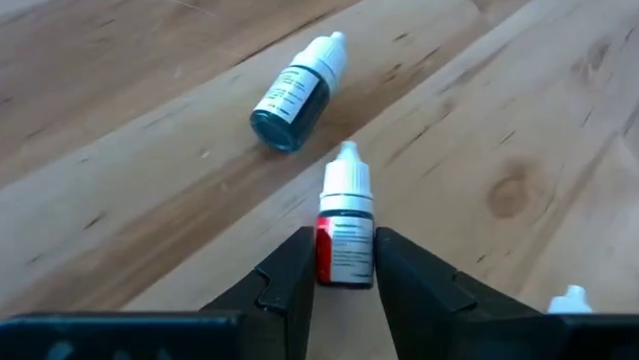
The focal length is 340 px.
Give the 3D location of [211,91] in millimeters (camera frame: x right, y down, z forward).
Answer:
(-37, -30, 116)

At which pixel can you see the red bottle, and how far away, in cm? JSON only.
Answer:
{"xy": [344, 238], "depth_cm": 10.1}

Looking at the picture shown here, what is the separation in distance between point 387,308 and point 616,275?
16.0 centimetres

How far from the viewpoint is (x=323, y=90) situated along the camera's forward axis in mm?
114

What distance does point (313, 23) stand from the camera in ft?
0.45

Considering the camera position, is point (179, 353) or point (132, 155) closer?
point (179, 353)

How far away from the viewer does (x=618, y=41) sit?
225mm

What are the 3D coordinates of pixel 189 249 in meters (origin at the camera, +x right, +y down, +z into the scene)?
(-0.039, 0.021, 0.102)

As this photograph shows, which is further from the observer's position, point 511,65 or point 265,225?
point 511,65

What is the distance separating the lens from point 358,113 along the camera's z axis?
13.6cm

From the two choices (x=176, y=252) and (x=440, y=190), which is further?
(x=440, y=190)

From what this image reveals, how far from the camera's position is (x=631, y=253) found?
0.598 ft

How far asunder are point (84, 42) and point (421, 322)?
124mm

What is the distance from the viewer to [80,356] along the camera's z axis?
3.5 cm

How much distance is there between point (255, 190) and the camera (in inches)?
4.48

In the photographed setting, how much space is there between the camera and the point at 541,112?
0.589 ft

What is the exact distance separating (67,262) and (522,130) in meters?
0.20
